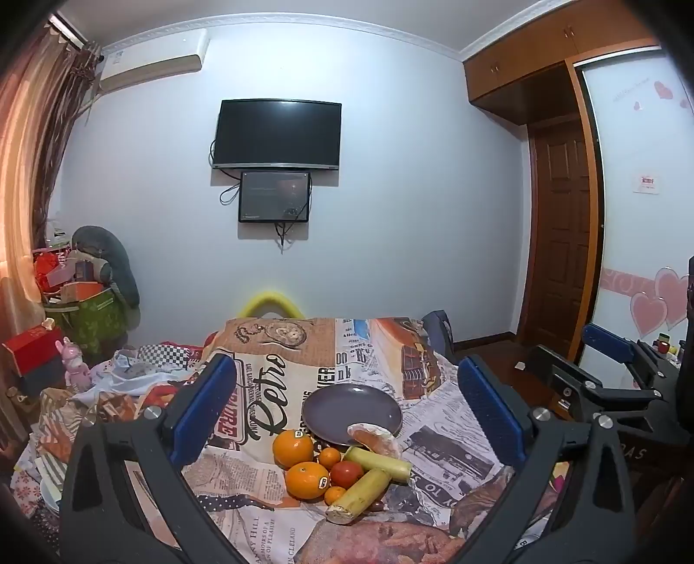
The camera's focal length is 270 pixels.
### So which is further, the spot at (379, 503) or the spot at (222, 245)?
The spot at (222, 245).

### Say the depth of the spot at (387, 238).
1.7 m.

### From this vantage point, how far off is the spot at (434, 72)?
1.5 m.

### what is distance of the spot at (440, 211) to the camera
1.8 m.

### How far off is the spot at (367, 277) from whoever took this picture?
1.7 m.

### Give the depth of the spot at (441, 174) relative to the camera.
1.7 m.

